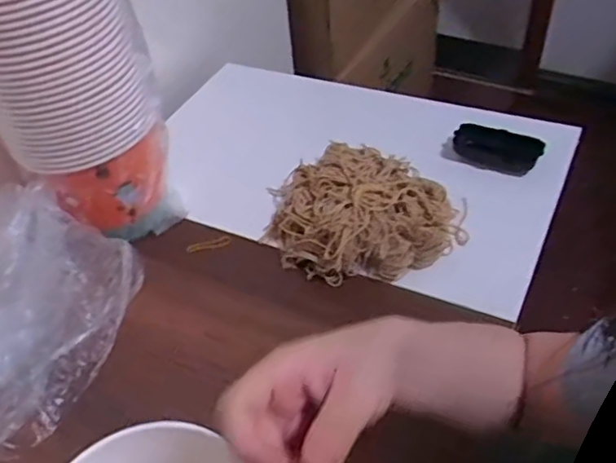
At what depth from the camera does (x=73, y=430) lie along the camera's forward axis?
589mm

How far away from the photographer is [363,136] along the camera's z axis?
1035 millimetres

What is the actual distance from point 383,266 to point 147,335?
0.875 feet

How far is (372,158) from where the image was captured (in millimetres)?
752

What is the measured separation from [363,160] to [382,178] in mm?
36

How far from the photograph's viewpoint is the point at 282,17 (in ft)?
5.002

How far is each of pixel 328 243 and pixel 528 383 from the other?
0.889ft

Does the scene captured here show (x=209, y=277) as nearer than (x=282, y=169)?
Yes

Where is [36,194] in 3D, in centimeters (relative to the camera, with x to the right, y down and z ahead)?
(-30.3, -4.1, 67.8)

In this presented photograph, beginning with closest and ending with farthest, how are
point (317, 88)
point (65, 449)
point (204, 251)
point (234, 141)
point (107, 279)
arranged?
point (65, 449)
point (107, 279)
point (204, 251)
point (317, 88)
point (234, 141)

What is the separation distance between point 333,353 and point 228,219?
921 mm

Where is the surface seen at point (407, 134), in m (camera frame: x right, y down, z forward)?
(0.164, -0.159, 1.003)

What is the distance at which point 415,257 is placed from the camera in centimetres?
67.8

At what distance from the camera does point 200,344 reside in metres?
0.648

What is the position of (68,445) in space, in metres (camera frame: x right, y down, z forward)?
(-0.229, 0.204, 0.581)

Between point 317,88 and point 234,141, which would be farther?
point 234,141

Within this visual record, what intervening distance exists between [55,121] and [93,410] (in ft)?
0.981

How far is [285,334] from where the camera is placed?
2.113 feet

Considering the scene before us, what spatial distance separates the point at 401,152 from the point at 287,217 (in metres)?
0.398

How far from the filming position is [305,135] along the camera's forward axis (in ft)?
3.484

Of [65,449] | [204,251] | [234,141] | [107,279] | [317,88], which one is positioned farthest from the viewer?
[234,141]

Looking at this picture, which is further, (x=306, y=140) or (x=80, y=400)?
(x=306, y=140)

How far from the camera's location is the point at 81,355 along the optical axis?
0.631 m
